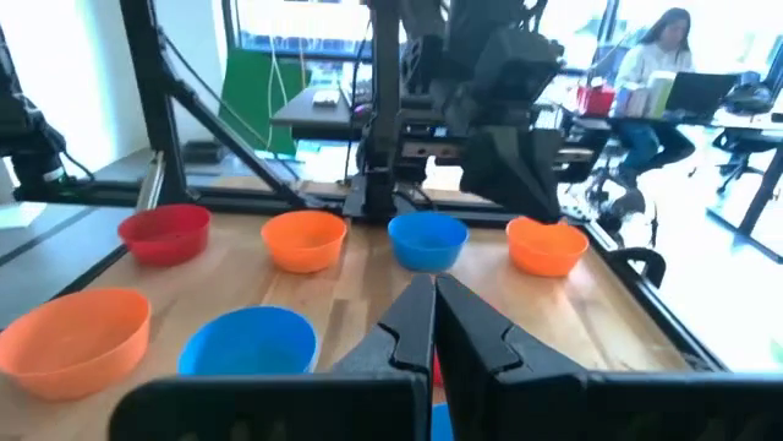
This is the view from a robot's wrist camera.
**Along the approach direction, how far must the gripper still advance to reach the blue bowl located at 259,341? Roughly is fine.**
Close to 10in.

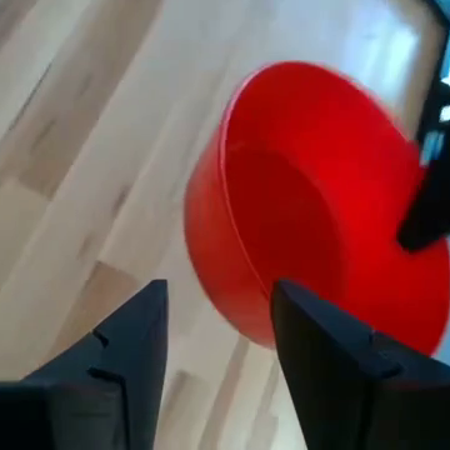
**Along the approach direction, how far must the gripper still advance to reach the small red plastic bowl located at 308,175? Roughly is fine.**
Close to 4in.

